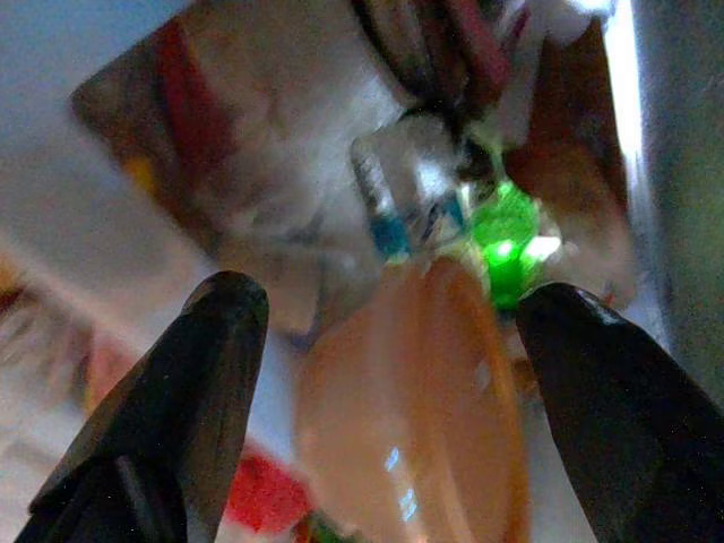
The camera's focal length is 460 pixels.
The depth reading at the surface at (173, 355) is 6.9 centimeters.
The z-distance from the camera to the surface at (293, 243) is 27.9 centimeters.
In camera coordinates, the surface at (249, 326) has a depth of 8.6 centimeters.
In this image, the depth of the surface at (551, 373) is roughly 9.1 centimeters.
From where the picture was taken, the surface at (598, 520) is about 7.5 centimeters away.
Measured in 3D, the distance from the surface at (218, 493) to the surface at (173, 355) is 2.3 centimeters.
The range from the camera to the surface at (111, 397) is 6.4 centimeters.
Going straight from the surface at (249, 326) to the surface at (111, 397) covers 2.7 centimeters.
